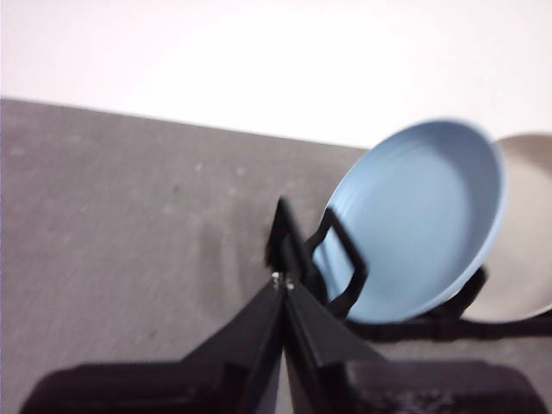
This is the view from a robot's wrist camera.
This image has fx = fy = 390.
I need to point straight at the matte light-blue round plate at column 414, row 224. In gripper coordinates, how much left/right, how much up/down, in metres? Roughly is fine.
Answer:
Move 0.13 m to the right and 0.08 m down.
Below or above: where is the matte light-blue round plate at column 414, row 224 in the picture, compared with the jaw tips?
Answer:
In the picture, the matte light-blue round plate at column 414, row 224 is above the jaw tips.
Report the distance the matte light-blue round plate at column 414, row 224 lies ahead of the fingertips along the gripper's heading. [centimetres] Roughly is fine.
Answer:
Estimated 23 cm.
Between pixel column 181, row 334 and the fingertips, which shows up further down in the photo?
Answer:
Pixel column 181, row 334 is further down in the photo.
